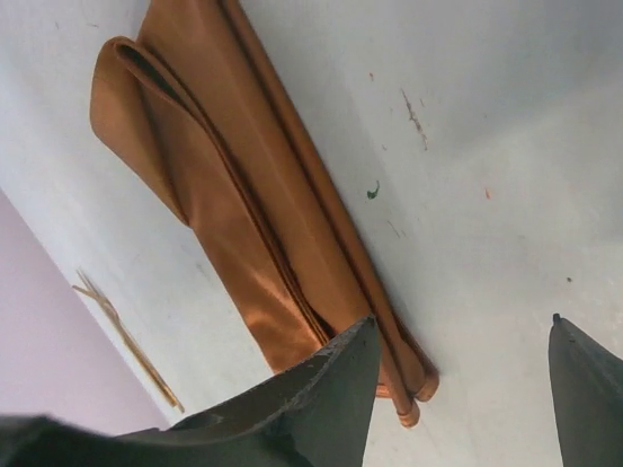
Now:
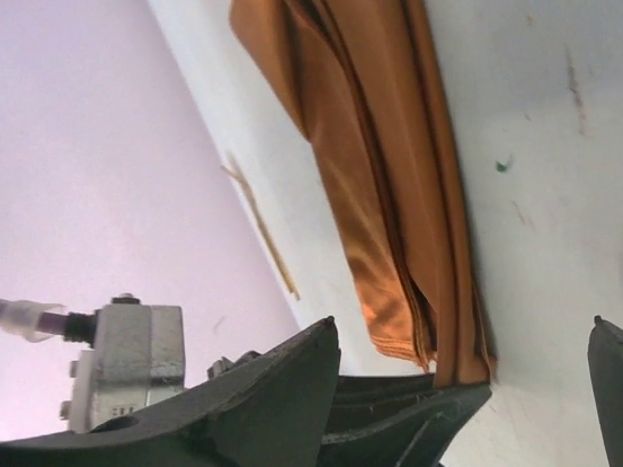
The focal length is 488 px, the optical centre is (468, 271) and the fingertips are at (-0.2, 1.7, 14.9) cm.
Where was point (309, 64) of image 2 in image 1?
[176, 150]
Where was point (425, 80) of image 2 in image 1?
[291, 135]
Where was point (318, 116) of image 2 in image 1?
[193, 197]
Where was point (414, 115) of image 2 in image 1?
[291, 167]
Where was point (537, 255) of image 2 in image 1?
[415, 259]
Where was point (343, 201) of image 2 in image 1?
[234, 269]
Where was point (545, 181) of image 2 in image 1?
[407, 194]
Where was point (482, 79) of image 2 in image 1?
[343, 127]
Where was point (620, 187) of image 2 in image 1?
[460, 182]
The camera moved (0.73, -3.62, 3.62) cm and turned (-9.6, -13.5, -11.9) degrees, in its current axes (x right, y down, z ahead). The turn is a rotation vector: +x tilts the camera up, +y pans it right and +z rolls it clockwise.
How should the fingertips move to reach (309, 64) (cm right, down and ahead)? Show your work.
Match in image 1: (176, 150)
Lens distortion: small
With the camera's turn undone = (176, 150) rotated by (9.6, 13.5, 11.9) degrees = (339, 30)
Disparity in y = 30 - 64 = -34 px
Pixels from centre = 30 - 271 = -241 px
Depth = (focal length × move down - pixels from centre × move ahead) / disparity = (488 × (-3.62) - (-241) × 3.62) / (-34) = (-1766.56 - (-872.42)) / (-34) = -894.14 / (-34) = 26.3 cm
Right of the camera = (x - centre x) × depth / focal length = (309 - 468) × 26.3 / 488 = -8.6 cm
Down from the camera = (y - centre y) × depth / focal length = (64 - 271) × 26.3 / 488 = -11.2 cm
From the fingertips = (right, down, depth) - fingertips = (-8.6, -11.2, 26.3) - (-0.2, 1.7, 14.9) = (-8.4, -12.9, 11.4) cm
Is that point where the fingertips would close? no
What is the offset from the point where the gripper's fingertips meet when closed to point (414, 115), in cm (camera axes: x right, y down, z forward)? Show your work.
Match in image 1: (291, 167)
Lens distortion: small
With the camera's turn undone = (291, 167) rotated by (9.6, 13.5, 11.9) degrees = (440, 62)
Disparity in y = 62 - 115 = -53 px
Pixels from centre = 62 - 271 = -209 px
Depth = (focal length × move down - pixels from centre × move ahead) / disparity = (488 × (-3.62) - (-209) × 3.62) / (-53) = (-1766.56 - (-756.58)) / (-53) = -1009.98 / (-53) = 19.1 cm
Right of the camera = (x - centre x) × depth / focal length = (414 - 468) × 19.1 / 488 = -2.1 cm
Down from the camera = (y - centre y) × depth / focal length = (115 - 271) × 19.1 / 488 = -6.1 cm
From the fingertips = (right, down, depth) - fingertips = (-2.1, -6.1, 19.1) - (-0.2, 1.7, 14.9) = (-1.9, -7.8, 4.2) cm
Is that point where the fingertips would close? no
